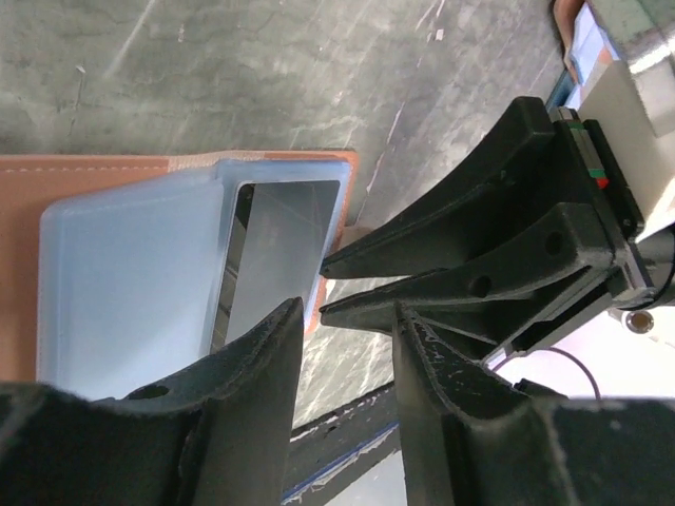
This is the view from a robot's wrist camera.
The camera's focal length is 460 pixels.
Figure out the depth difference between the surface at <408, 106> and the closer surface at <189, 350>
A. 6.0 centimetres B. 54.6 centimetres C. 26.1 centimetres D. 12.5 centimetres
A
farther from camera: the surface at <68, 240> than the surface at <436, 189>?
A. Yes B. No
B
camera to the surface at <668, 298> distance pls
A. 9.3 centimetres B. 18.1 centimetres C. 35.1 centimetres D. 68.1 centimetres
B
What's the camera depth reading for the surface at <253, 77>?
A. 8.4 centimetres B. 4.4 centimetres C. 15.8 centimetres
C
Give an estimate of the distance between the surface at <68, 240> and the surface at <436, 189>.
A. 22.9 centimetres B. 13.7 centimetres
B
